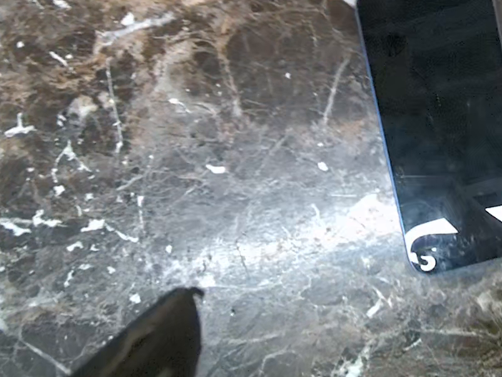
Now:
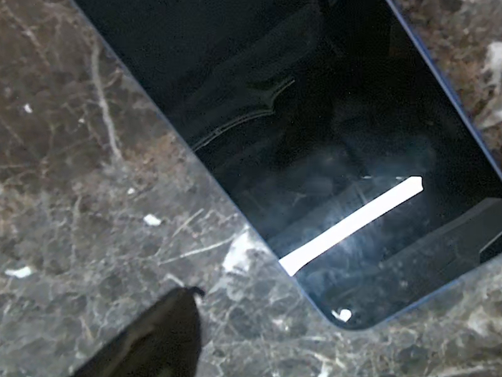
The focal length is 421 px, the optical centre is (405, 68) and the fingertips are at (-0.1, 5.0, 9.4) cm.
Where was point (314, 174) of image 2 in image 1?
[442, 172]
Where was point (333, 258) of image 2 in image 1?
[430, 223]
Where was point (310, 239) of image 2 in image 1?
[422, 207]
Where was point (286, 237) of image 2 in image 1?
[410, 202]
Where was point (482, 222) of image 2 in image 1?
out of view
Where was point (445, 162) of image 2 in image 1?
out of view
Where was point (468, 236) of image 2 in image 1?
out of view
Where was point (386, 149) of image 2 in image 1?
[483, 173]
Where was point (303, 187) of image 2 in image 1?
[432, 177]
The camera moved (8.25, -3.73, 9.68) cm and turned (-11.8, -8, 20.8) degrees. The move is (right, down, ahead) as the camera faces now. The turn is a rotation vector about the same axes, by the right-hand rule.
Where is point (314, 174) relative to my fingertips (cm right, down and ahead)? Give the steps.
Match in image 1: (442, 172)
Lens distortion: small
With the camera's turn undone = (442, 172) rotated by (11.8, 8, -20.8) degrees = (519, 56)
Parallax in x = 519 − 314 = 205 px
Pixels from centre = 519 − 405 = 114 px
Depth = (focal length × move right − pixels from centre × move ahead) / parallax = (421 × 8.25 − 114 × 9.68) / 205 = (3473.25 − 1103.52) / 205 = 2369.73 / 205 = 11.6 cm
Right of the camera ≈ -2.5 cm
Down from the camera ≈ 2.7 cm
Offset = (right, down, depth) − fingertips = (-2.5, 2.7, 11.6) − (-0.1, 5.0, 9.4) = (-2.4, -2.3, 2.2) cm
Between the fingers? no
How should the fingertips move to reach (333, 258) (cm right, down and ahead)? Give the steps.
Match in image 1: (430, 223)
Lens distortion: small
With the camera's turn undone = (430, 223) rotated by (11.8, 8, -20.8) degrees = (523, 106)
Parallax in x = 523 − 333 = 190 px
Pixels from centre = 523 − 405 = 118 px
Depth = (focal length × move right − pixels from centre × move ahead) / parallax = (421 × 8.25 − 118 × 9.68) / 190 = (3473.25 − 1142.24) / 190 = 2331.01 / 190 = 12.3 cm
Right of the camera ≈ -2.1 cm
Down from the camera ≈ 5.2 cm
Offset = (right, down, depth) − fingertips = (-2.1, 5.2, 12.3) − (-0.1, 5.0, 9.4) = (-2.0, 0.2, 2.9) cm
Between the fingers? no
